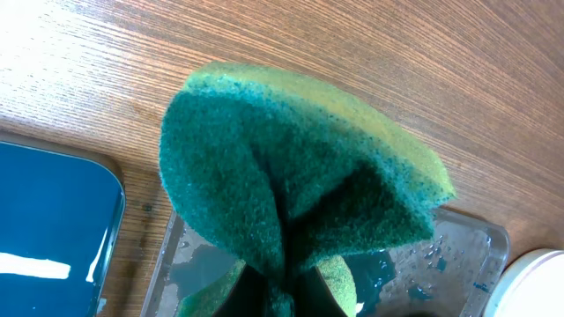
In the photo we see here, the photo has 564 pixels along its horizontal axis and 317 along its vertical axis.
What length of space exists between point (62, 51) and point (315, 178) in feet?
0.619

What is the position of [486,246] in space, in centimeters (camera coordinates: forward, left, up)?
(35.7, -25.8, -11.0)

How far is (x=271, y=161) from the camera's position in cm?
7.8

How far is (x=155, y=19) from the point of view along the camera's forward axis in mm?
187

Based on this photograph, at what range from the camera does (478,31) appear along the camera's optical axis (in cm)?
27.9

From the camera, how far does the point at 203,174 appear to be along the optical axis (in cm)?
7.8

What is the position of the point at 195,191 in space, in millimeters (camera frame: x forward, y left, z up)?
(79, 24, -9)

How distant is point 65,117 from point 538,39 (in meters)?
0.448

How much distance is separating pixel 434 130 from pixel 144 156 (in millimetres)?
267

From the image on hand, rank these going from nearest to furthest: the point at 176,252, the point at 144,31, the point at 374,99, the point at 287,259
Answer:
1. the point at 287,259
2. the point at 144,31
3. the point at 176,252
4. the point at 374,99

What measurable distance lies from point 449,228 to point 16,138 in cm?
39.7

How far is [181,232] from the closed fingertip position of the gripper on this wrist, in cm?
15.0

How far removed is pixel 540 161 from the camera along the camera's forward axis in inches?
14.15

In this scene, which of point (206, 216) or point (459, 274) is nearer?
point (206, 216)

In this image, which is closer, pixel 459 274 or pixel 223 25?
pixel 223 25

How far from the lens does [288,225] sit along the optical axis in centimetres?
8.1

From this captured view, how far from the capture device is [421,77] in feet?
0.879

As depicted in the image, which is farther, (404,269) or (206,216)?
(404,269)

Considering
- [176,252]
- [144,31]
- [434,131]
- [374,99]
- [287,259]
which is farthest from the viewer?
[434,131]

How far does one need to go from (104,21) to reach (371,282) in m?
0.326

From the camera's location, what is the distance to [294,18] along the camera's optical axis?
0.712 ft

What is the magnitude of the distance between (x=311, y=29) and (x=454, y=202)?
24.9 centimetres

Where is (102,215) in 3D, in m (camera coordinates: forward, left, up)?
(0.199, 0.126, -0.039)

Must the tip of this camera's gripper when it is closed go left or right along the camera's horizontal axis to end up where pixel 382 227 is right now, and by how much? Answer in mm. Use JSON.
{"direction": "right", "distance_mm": 26}

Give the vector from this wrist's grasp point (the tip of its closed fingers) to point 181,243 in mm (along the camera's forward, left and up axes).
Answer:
(129, 78, -32)

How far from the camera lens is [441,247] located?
32.8 cm

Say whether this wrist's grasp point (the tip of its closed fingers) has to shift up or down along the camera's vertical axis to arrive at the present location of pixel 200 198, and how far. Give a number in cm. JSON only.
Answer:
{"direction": "up", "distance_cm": 2.3}
